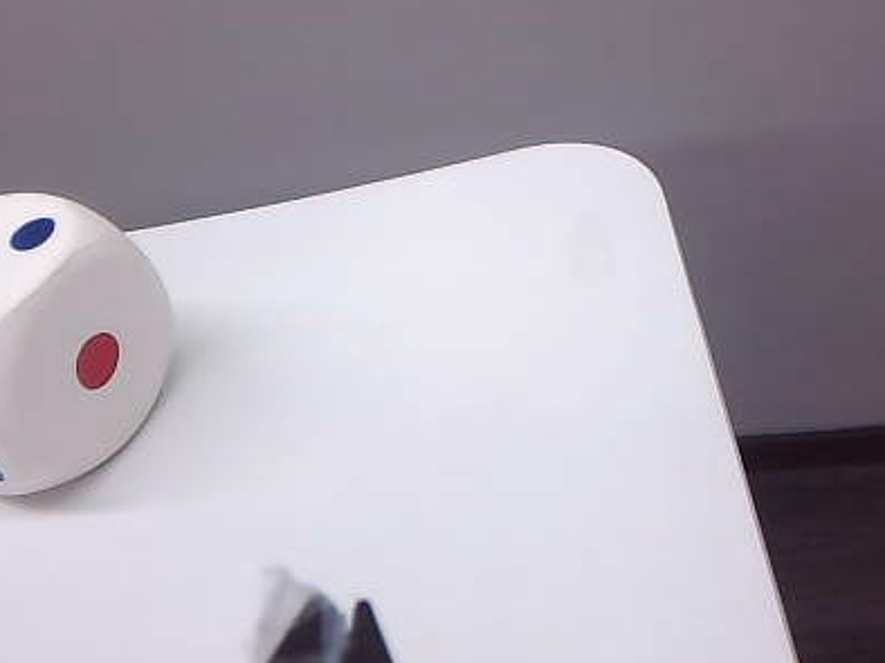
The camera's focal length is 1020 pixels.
How far forward, along the gripper's axis, is the dice at <7, 344> from the tips of the jaws? Answer in cm. Just the number.
19.5

lateral delta fingertips to the dice at <7, 344>
Answer in cm.
left 13.2

